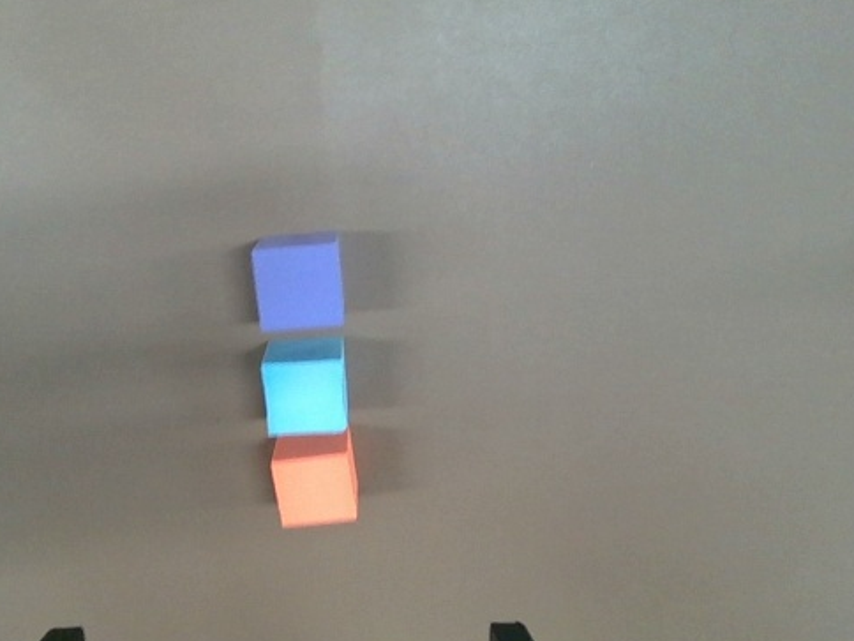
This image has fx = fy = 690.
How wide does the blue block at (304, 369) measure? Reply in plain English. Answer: Best guess: 2.5 in.
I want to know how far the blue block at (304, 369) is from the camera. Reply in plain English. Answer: 20.4 in.
